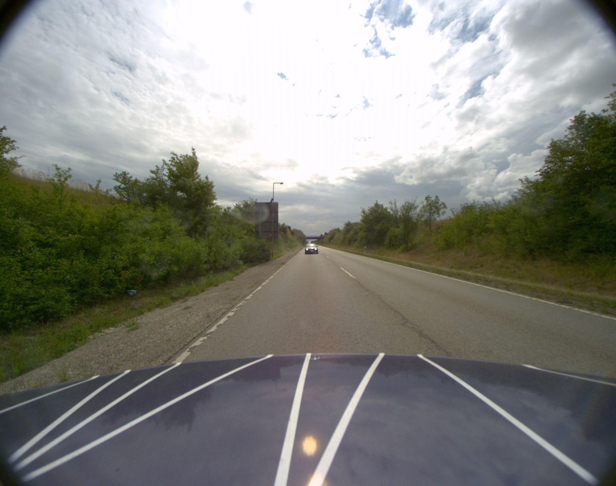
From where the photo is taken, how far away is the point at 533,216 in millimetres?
9994

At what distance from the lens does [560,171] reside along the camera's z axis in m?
10.5

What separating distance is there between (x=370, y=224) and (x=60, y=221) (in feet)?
112

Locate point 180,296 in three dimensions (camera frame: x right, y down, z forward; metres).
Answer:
(-4.62, 1.82, 7.75)

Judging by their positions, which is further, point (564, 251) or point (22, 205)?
point (564, 251)

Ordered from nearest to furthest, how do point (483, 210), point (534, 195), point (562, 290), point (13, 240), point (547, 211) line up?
1. point (13, 240)
2. point (562, 290)
3. point (547, 211)
4. point (534, 195)
5. point (483, 210)

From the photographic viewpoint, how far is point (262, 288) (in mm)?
8158

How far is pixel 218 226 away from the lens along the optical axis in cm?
1927

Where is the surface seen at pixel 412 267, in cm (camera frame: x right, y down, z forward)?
(654, 138, 1363)

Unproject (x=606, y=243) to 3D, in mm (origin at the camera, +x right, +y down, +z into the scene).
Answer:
(10160, -60, 7381)

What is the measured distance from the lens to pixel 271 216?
2229 centimetres

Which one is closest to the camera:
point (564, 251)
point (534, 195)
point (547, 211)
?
point (564, 251)

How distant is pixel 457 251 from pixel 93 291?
61.9 ft

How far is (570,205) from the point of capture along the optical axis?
28.5ft

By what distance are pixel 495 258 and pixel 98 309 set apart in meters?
16.8

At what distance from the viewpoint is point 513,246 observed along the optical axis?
10.7 meters

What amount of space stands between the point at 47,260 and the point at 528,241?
17.4 metres

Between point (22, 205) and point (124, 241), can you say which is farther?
point (124, 241)

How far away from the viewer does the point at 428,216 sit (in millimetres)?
24241

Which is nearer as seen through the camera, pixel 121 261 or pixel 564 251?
pixel 121 261

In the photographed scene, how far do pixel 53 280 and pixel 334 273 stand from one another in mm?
9660

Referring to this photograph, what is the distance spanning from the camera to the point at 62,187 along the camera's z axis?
8.62m

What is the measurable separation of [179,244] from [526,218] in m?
16.5
